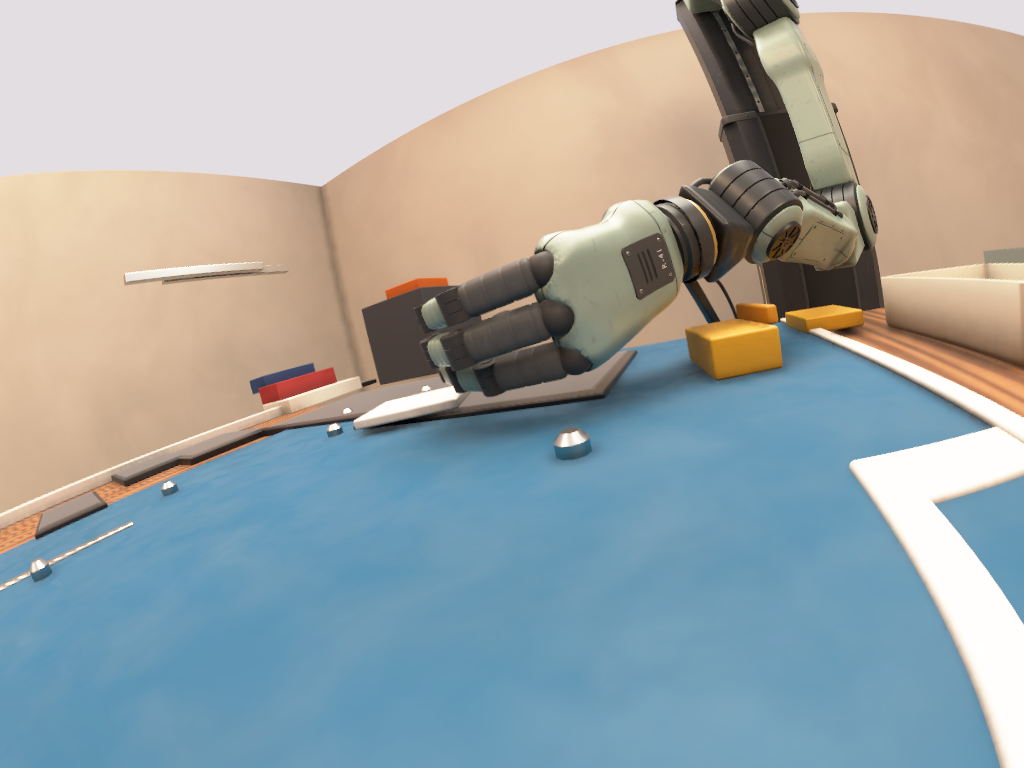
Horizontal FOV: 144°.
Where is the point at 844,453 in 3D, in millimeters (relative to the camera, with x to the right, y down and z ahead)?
(104, 22, 97)

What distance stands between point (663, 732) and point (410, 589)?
7.2 cm

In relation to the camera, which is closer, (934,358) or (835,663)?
(835,663)

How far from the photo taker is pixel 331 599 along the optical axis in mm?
93

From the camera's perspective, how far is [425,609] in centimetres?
8.5

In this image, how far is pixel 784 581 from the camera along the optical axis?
0.06 meters

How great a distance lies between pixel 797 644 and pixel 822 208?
0.45 meters

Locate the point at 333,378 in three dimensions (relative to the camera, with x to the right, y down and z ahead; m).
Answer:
(-0.444, -0.014, 0.950)

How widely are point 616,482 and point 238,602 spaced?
129 millimetres

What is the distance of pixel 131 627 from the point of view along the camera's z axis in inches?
2.91

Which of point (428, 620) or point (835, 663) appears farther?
point (428, 620)

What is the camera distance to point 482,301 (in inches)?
8.62

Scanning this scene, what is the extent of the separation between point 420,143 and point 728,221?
1318 millimetres

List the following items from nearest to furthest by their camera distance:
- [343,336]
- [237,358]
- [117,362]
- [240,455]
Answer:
1. [240,455]
2. [117,362]
3. [237,358]
4. [343,336]

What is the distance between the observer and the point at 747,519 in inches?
3.41

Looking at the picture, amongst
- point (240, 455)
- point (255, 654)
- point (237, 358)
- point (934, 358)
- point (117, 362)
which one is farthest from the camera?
point (237, 358)

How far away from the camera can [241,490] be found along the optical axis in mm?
221

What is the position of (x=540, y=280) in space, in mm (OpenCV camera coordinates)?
(15, -55, 211)

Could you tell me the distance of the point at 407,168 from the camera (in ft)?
4.18

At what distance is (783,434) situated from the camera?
126 millimetres

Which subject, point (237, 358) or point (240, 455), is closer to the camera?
point (240, 455)

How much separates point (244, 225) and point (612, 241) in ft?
4.63

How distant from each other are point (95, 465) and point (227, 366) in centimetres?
52.4
